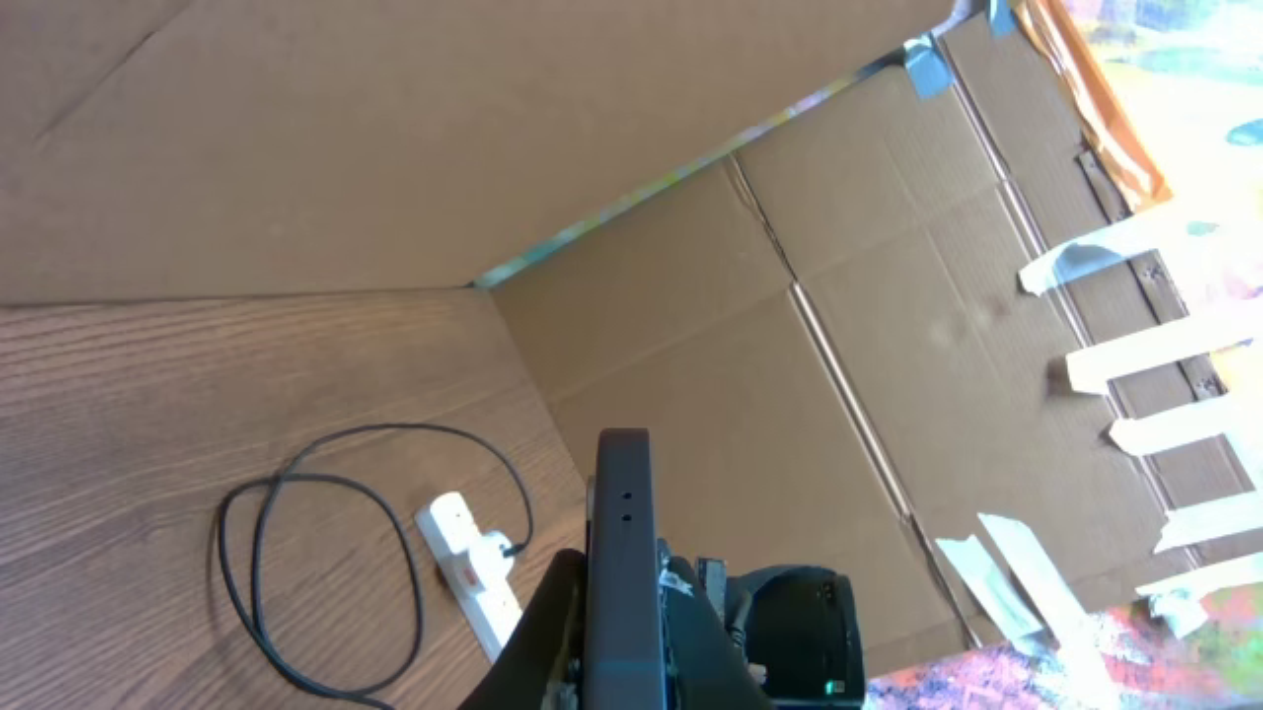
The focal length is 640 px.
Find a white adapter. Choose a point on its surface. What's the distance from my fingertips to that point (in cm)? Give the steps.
Where the fingertips would meet: at (626, 582), depth ≈ 9.5 cm
White adapter: at (476, 565), depth ≈ 64.9 cm
Ahead = object depth − fingertip depth = 64.9 − 9.5 = 55.4 cm
Right of the fingertips ≈ -15.8 cm
Down from the fingertips ≈ 17.8 cm
Straight-line distance = √(ahead² + right² + down²) = √(55.4² + (-15.8)² + 17.8²) = 60.3 cm
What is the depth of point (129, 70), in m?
0.296
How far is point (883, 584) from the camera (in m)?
0.953
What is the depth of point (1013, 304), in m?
0.873
